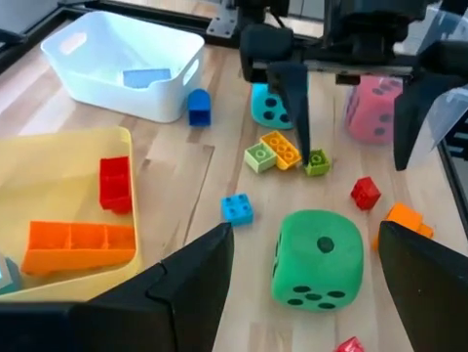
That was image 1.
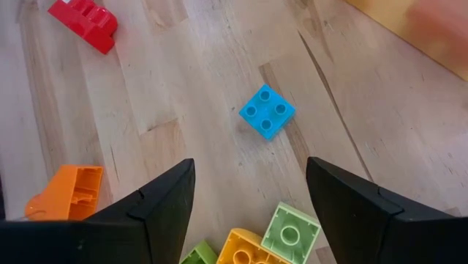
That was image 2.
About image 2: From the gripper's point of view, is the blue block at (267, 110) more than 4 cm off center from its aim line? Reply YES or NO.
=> NO
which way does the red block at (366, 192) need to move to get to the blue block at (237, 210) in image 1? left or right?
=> left
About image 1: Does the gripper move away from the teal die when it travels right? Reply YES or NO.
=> NO
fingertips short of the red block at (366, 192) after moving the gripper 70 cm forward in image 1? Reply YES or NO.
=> NO
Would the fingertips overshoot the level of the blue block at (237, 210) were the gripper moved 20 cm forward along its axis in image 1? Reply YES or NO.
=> NO
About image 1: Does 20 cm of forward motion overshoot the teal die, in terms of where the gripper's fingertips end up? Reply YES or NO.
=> YES
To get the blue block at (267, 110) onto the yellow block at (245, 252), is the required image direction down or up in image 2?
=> down
